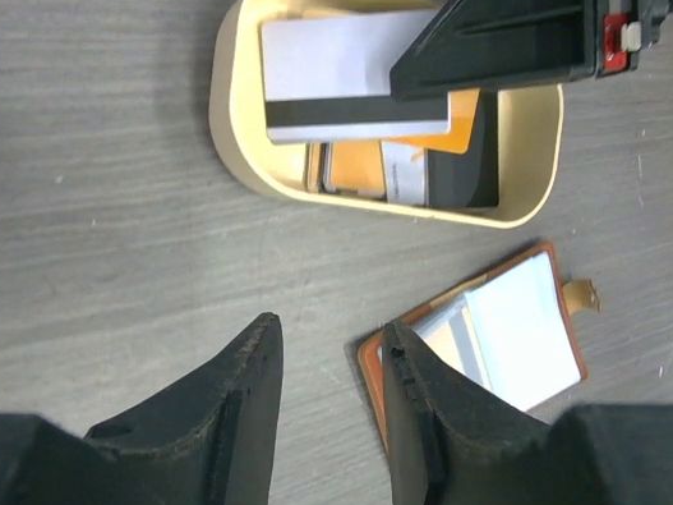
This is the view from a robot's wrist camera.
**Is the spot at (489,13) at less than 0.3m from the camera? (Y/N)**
Y.

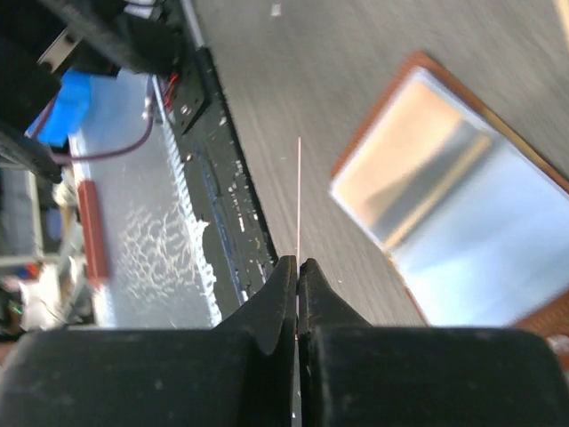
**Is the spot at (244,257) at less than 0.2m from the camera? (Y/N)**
N.

